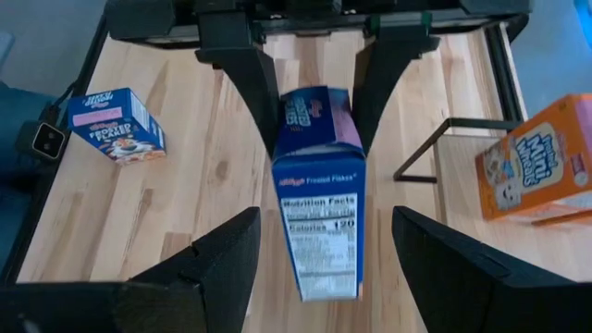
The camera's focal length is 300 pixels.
1. Once the photo is flipped top to bottom, which side of the frame holds the orange box seen at 535,166, left or right?
right
2. Splitting the image down the middle, would the left piece hold more or less of the orange box seen at 535,166 than the right piece?
less
